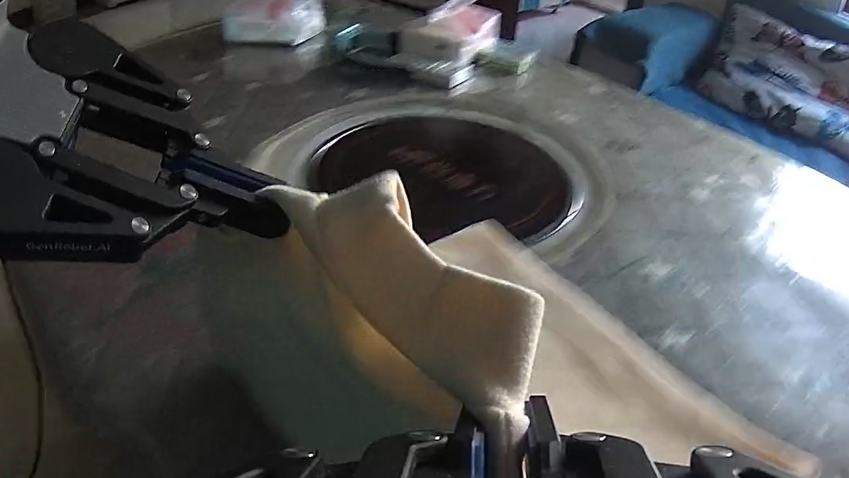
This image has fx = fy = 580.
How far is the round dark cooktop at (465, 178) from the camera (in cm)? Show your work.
Actual size ~ 22.9 cm
Endpoints: (312, 178), (568, 178)
Apparent size = 568 - 312 = 256 px
Distance = focal length * actual size / apparent size = 580 * 22.9 / 256 = 51.9 cm
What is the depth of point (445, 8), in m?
0.667
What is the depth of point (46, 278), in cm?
32.7
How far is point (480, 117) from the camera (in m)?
0.601
